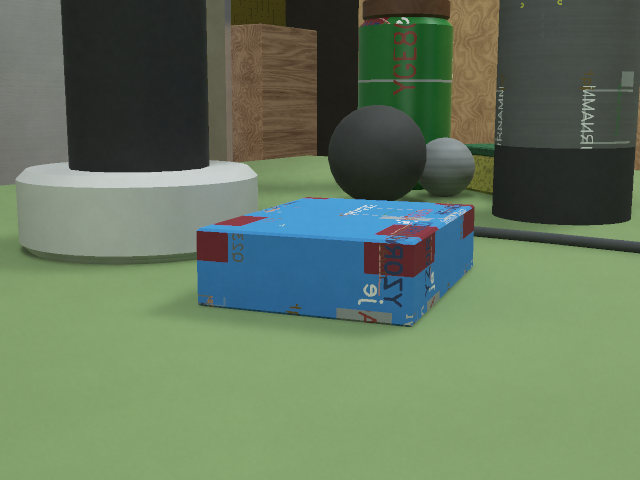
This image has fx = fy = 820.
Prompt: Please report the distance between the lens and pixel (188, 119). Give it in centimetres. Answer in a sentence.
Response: I'd say 34.9 cm.

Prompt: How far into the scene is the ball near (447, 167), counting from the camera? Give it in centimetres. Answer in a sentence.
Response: That's 53.5 cm.

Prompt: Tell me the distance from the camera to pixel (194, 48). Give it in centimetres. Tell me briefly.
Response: Looks like 34.8 cm.

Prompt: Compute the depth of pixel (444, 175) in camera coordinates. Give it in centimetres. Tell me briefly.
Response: Somewhere near 53.6 cm.

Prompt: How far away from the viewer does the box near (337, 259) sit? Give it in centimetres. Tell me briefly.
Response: Around 24.1 cm.

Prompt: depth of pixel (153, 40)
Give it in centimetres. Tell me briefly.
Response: Estimated at 33.3 cm.

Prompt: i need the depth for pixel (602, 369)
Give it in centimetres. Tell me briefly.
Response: Close to 20.0 cm.

